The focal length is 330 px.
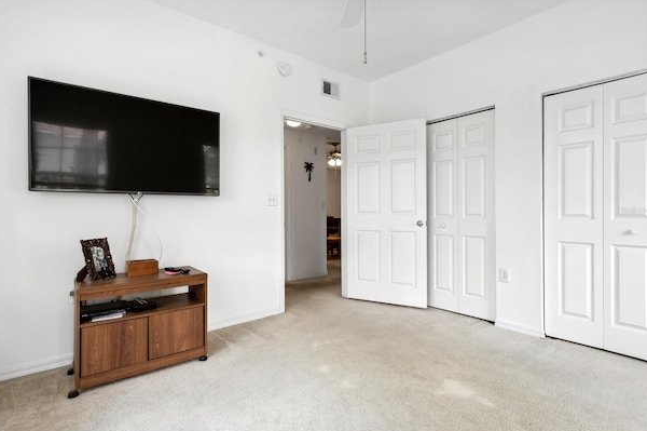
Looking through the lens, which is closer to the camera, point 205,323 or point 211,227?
point 205,323

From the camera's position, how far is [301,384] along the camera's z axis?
1997mm

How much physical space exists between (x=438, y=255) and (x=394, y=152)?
1219 mm

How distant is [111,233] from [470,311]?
10.7 feet

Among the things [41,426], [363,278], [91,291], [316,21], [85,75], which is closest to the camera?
[41,426]

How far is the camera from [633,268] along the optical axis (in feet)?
7.97

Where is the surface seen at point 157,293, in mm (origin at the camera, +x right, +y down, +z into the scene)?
(-1311, 612, 2608)

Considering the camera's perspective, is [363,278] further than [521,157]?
Yes

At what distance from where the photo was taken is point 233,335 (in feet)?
9.12

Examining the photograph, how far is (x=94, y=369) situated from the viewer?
6.24 feet

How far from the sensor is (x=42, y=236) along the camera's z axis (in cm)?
214

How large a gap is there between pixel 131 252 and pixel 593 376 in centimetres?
325

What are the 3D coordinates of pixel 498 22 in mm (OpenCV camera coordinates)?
(1531, -1692, 2933)

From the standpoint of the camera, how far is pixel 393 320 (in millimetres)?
3228

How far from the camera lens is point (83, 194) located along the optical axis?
2278 mm

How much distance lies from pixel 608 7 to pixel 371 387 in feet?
10.3

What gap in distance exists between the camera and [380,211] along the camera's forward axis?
151 inches

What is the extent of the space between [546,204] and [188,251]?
9.91 feet

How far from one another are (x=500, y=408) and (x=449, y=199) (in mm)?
2144

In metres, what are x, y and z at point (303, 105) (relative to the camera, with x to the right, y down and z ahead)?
(-0.22, -1.19, 3.58)

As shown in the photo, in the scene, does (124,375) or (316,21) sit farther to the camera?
(316,21)

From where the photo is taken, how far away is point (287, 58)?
11.2ft

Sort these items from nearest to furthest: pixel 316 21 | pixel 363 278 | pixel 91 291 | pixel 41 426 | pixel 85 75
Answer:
pixel 41 426 < pixel 91 291 < pixel 85 75 < pixel 316 21 < pixel 363 278
